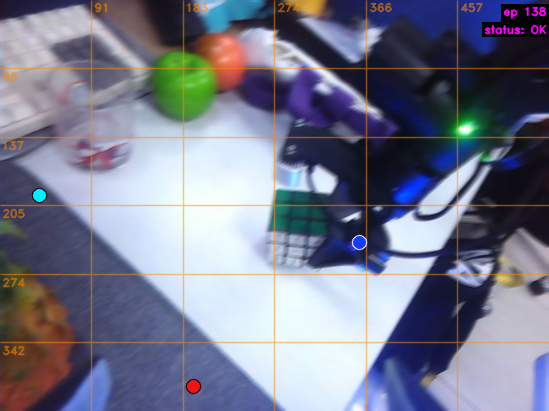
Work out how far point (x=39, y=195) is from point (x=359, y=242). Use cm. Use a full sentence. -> Measured point to point, point (x=39, y=195) and point (x=359, y=242) are 29.2 cm apart.
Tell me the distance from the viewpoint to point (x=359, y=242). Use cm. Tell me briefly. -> Measured from the camera, point (x=359, y=242) is 31.4 cm away.
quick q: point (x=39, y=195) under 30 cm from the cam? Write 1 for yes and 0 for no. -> 0
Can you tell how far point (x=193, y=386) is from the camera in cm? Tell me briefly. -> In camera coordinates, point (x=193, y=386) has a depth of 30.2 cm.
